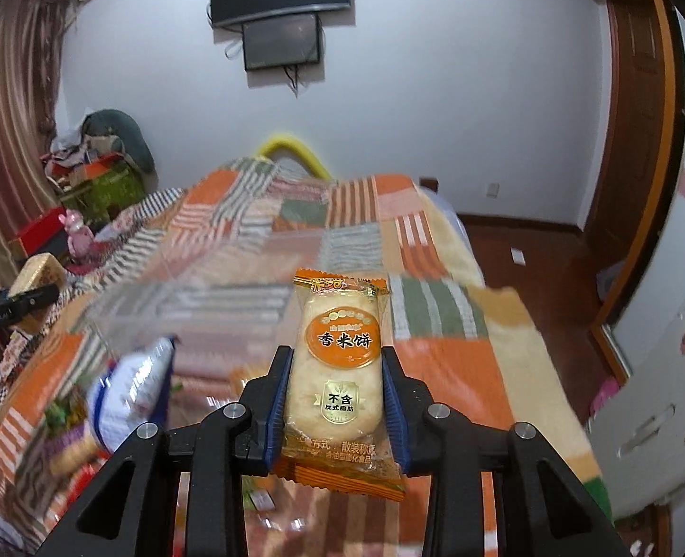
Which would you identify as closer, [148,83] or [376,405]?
[376,405]

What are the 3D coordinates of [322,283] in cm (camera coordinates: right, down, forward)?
(-0.9, 0.3, 13.8)

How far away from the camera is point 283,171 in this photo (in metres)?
0.900

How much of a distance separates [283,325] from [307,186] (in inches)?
24.91

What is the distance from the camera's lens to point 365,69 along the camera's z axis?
123.7 cm

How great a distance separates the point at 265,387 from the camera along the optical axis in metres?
0.087

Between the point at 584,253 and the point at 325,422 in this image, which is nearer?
the point at 325,422

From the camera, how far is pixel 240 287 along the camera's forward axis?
37.9cm

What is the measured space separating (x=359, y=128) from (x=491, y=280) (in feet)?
3.429

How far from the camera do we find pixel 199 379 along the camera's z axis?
24.7cm

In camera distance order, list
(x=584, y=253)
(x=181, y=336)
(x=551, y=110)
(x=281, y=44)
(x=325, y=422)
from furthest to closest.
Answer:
(x=584, y=253), (x=551, y=110), (x=281, y=44), (x=181, y=336), (x=325, y=422)

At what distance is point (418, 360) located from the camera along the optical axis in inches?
9.89

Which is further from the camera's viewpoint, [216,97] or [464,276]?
[216,97]

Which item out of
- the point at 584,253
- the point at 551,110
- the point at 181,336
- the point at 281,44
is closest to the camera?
the point at 181,336

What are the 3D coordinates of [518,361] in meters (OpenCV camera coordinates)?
(0.176, 0.081, 0.245)

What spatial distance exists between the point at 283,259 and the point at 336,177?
1210 millimetres

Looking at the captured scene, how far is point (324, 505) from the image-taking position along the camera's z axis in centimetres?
14.9

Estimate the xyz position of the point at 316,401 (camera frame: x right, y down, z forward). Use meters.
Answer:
(-0.009, 0.041, 0.092)

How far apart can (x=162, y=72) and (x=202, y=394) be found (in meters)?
1.854

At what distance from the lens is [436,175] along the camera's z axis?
159.7cm

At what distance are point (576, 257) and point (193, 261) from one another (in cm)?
208.1

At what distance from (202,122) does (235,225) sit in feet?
4.012

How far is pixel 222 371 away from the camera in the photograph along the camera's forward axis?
0.836 ft
